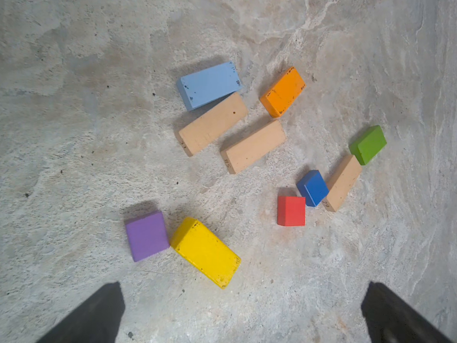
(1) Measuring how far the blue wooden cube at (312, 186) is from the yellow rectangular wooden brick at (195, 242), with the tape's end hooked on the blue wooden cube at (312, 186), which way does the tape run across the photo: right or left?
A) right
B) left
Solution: B) left
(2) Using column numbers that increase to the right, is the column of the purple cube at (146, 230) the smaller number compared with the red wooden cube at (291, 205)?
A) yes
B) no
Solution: A) yes
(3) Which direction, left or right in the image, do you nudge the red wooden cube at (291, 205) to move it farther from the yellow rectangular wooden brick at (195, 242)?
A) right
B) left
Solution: A) right
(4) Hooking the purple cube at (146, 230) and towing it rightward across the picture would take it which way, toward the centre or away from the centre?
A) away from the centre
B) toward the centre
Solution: B) toward the centre
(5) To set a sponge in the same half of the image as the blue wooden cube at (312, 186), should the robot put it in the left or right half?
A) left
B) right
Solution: B) right
